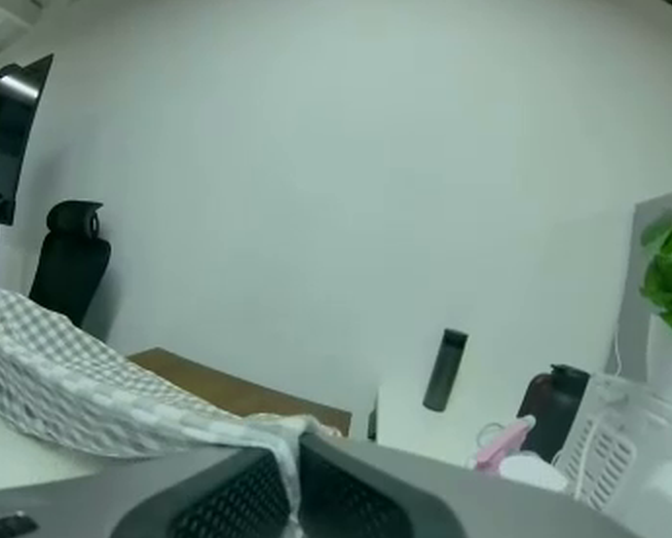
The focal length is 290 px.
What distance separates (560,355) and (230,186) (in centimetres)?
117.3

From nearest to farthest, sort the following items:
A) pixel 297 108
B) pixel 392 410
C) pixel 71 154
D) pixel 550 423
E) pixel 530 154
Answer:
pixel 550 423
pixel 392 410
pixel 530 154
pixel 297 108
pixel 71 154

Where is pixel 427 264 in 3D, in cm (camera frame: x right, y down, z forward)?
(26.4, -1.5, 83.9)

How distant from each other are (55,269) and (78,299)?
0.247 meters

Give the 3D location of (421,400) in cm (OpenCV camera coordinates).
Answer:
(25.3, 37.1, 78.7)

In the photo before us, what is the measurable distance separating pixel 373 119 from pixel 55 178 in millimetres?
1600

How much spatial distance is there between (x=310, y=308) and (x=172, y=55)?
125.2 centimetres

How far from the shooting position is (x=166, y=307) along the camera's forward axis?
0.963 metres

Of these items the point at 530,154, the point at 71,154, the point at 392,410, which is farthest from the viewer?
the point at 71,154

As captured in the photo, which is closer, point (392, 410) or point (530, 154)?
point (392, 410)

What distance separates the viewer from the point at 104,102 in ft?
3.530

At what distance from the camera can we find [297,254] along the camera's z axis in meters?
0.896

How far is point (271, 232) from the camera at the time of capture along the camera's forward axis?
0.911 metres

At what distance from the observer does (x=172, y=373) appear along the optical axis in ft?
2.048

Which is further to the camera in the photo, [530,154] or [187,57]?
[187,57]

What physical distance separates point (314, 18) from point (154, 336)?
1356mm

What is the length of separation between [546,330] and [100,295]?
1658mm

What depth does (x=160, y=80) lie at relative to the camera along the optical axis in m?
1.020

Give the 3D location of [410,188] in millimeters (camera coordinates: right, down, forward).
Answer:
(220, -238, 855)

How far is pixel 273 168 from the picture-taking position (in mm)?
920

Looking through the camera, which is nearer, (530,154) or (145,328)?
(530,154)

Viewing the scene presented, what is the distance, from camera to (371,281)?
0.860m

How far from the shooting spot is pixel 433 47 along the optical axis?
2.814 ft
